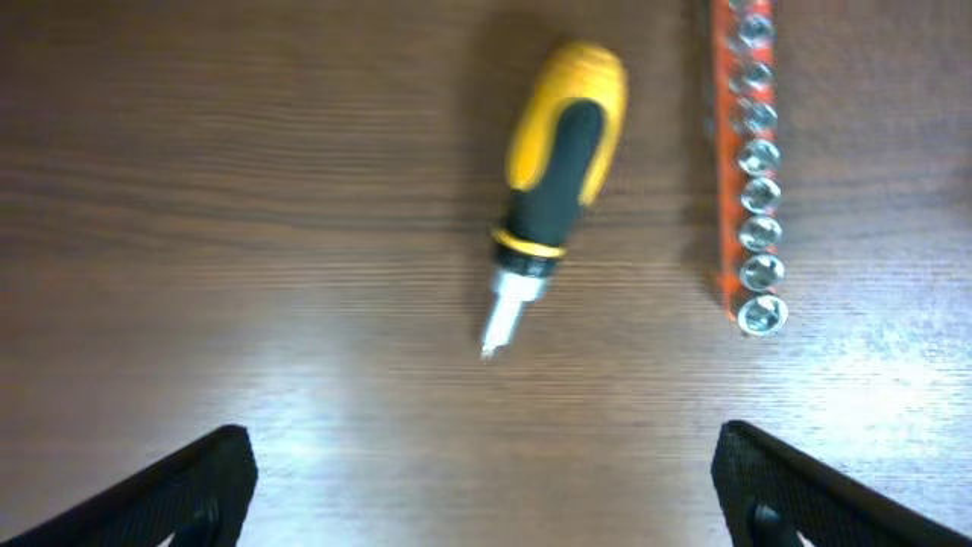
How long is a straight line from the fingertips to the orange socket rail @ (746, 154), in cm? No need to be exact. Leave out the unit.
13
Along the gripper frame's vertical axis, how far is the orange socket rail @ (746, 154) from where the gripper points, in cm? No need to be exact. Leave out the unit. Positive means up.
4
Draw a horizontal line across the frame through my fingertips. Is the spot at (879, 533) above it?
nope
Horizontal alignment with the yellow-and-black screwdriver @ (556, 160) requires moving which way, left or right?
right
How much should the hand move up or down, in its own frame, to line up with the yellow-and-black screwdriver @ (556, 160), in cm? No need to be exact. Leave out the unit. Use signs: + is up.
4
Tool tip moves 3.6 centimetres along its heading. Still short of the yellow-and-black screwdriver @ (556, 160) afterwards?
yep
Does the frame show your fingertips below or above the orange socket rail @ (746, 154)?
below
